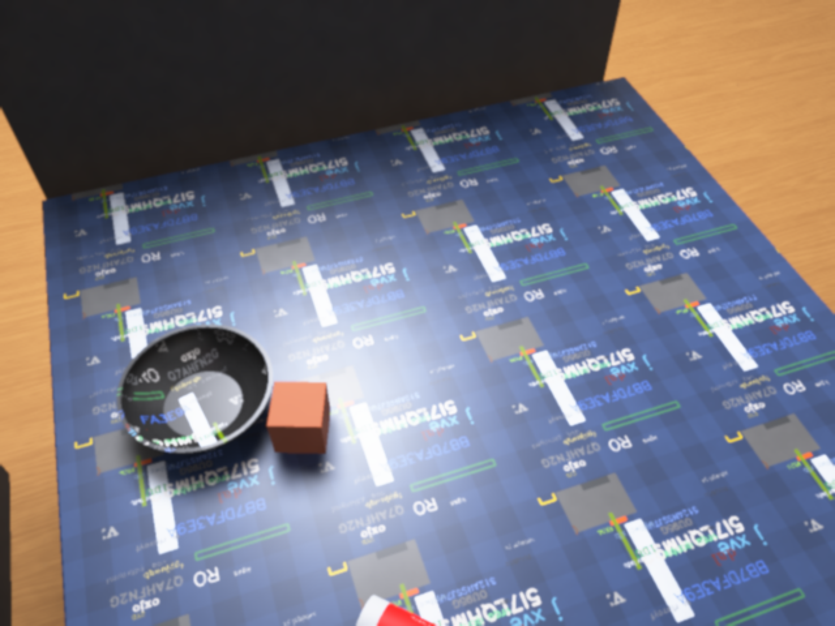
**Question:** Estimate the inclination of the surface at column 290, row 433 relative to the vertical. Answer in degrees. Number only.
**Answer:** 1

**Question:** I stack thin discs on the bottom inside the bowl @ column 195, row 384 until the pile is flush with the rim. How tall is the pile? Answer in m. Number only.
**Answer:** 0.036

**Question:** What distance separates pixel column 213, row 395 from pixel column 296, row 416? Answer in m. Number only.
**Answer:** 0.122

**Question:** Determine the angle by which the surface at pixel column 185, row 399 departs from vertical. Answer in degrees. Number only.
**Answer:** 90

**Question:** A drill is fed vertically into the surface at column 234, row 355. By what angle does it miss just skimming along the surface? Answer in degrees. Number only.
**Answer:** 48

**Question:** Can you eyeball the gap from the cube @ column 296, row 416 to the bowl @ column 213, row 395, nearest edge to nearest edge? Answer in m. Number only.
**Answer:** 0.005

